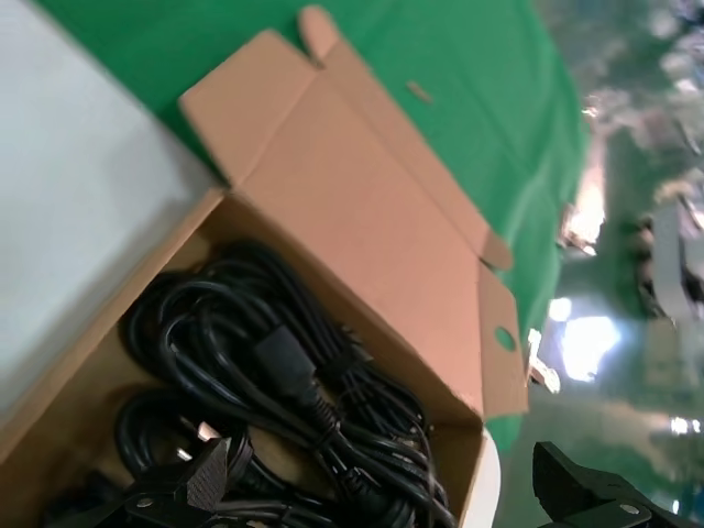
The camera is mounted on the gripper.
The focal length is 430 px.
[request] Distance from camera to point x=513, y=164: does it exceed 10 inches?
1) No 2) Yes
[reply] 2
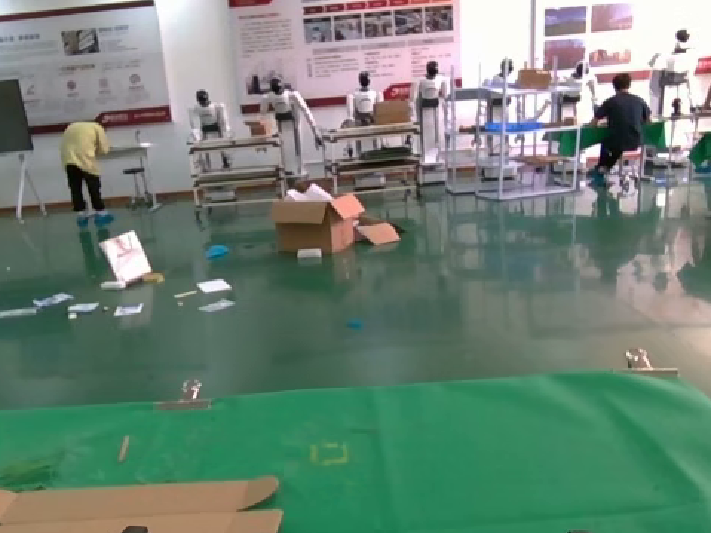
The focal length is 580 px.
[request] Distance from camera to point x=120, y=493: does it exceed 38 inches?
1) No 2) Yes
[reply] 1
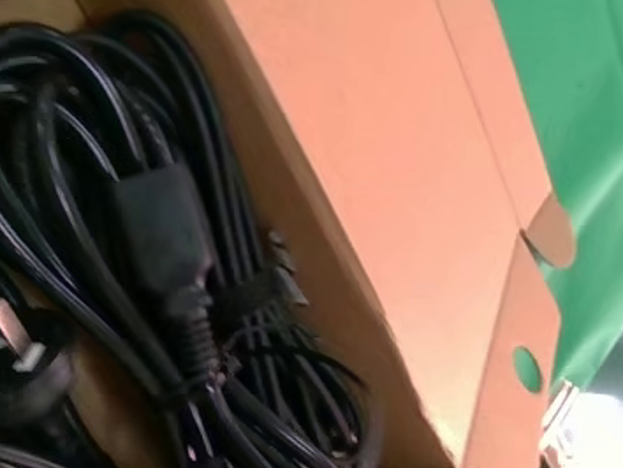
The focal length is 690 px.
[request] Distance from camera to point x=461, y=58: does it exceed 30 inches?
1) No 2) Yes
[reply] 1
